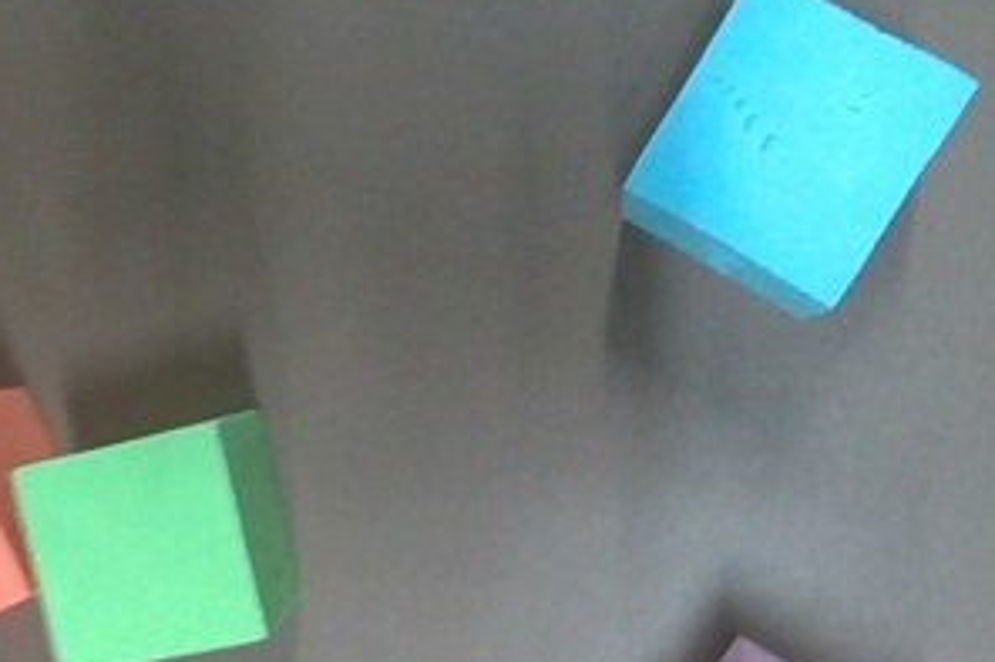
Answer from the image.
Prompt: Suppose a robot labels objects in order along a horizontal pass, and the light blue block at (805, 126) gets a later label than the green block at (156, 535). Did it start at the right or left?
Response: Left.

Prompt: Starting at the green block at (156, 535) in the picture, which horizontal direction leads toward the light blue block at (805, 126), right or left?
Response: Right.

